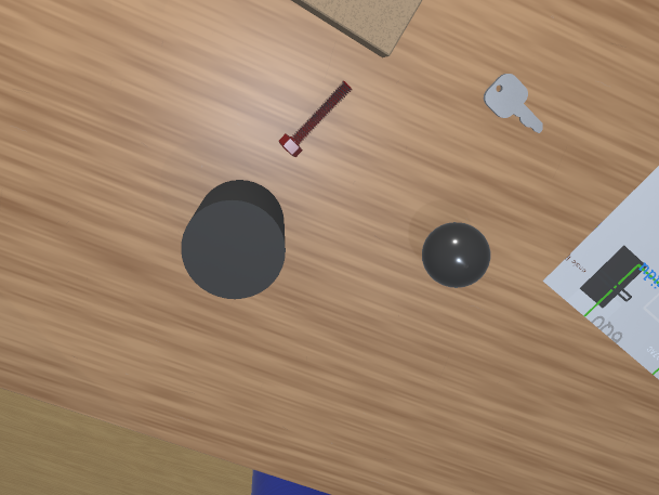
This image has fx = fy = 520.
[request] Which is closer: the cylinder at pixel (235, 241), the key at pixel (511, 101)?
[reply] the cylinder
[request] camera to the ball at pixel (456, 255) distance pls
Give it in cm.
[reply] 30.2 centimetres
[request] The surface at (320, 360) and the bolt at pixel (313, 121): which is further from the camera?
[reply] the surface at (320, 360)
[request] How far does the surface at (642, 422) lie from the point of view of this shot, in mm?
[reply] 399 millimetres
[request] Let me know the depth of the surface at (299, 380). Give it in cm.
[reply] 36.2 centimetres
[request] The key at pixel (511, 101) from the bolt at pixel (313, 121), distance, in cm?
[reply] 11.8 centimetres
